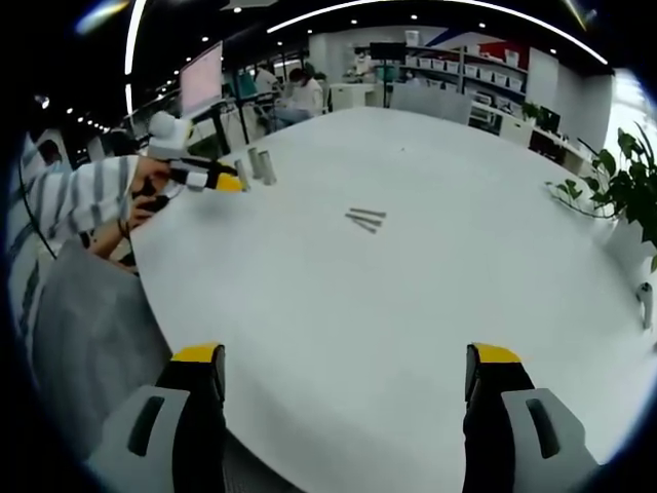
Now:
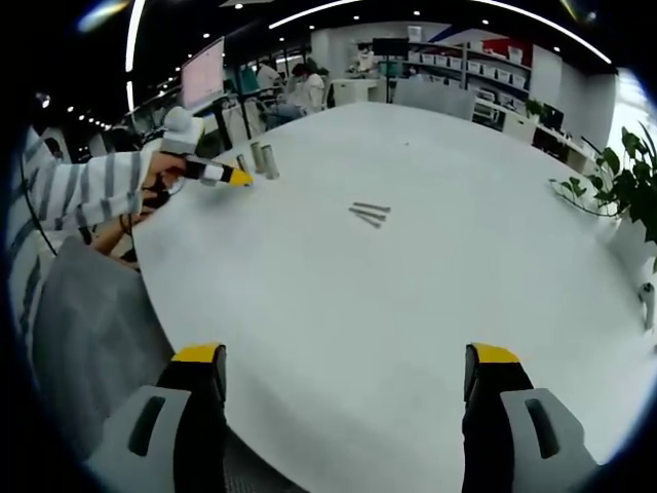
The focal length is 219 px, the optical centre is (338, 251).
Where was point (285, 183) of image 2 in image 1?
[283, 188]
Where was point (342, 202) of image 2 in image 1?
[340, 207]
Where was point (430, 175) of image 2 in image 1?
[426, 179]
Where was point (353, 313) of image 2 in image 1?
[350, 317]
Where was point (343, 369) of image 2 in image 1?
[341, 372]
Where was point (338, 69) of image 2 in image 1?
[335, 73]
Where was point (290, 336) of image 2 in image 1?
[288, 340]
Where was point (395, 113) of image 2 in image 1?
[392, 118]
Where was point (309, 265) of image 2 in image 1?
[307, 270]
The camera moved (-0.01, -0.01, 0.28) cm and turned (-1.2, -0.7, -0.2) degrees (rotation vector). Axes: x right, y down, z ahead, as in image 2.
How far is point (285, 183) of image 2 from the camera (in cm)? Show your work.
Same point in image 1: (283, 188)
Lens distortion: small
Without the rotation = (283, 188) rotated by (1.2, 0.7, 0.2) degrees = (286, 183)
Disparity in x = 286 − 285 = 1 px, too small to triangulate
Depth by eye ≈ 36.8 cm
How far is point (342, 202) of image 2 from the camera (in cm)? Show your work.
Same point in image 1: (340, 207)
Lens distortion: small
Without the rotation = (340, 207) rotated by (1.2, 0.7, 0.2) degrees = (343, 202)
Disparity in x = 343 − 342 = 1 px, too small to triangulate
Depth by eye ≈ 31.2 cm
